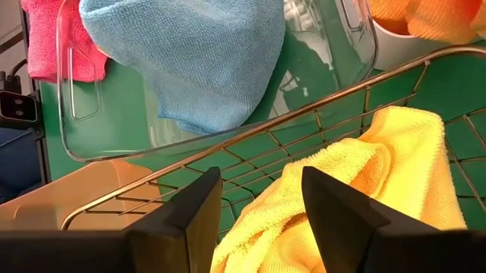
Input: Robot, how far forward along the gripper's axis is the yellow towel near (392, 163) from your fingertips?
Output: 4.4 cm.
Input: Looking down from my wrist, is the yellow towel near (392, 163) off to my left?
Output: no
